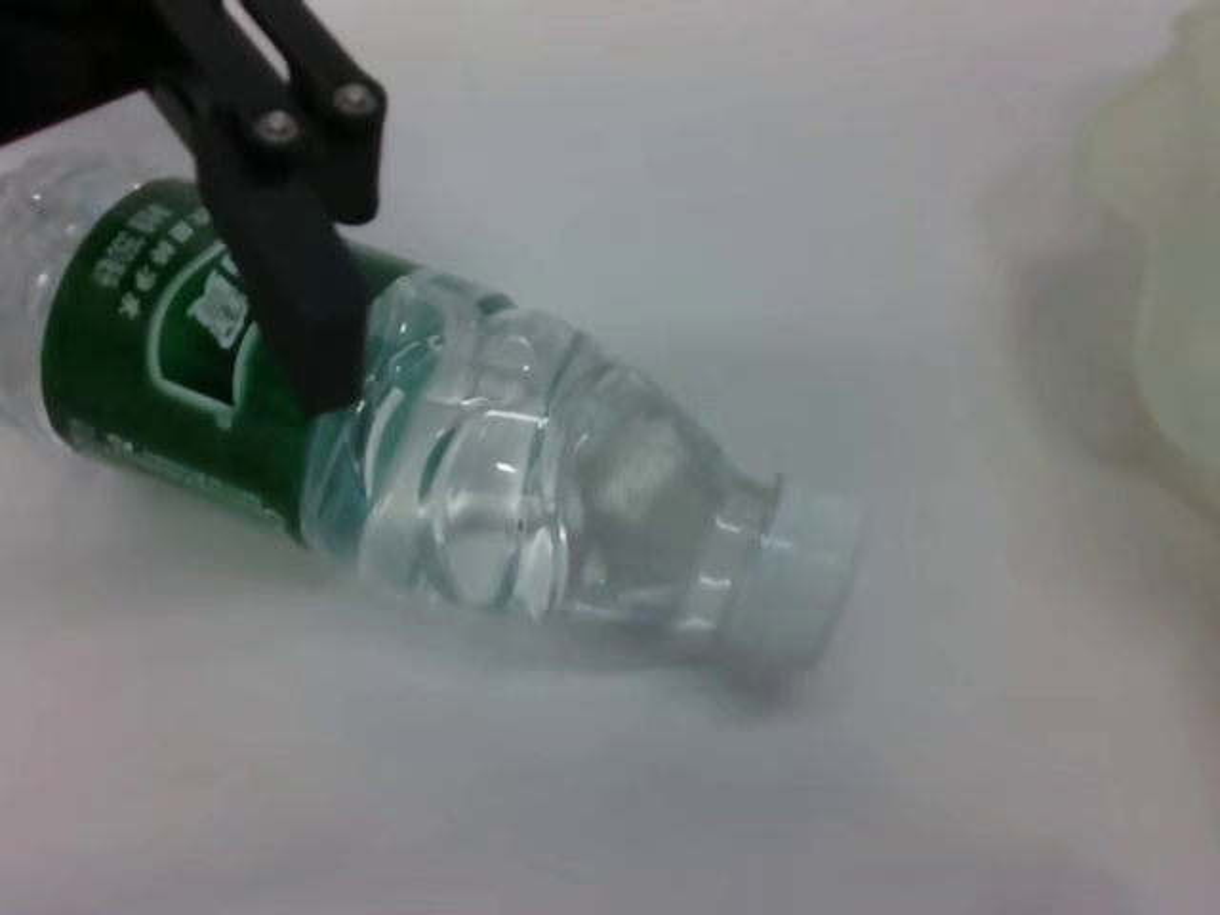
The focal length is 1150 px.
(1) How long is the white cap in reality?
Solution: Approximately 33 millimetres.
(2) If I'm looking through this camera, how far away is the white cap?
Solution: Its depth is about 201 millimetres.
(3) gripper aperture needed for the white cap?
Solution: Close to 17 millimetres.
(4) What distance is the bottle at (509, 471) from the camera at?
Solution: Somewhere near 200 millimetres.
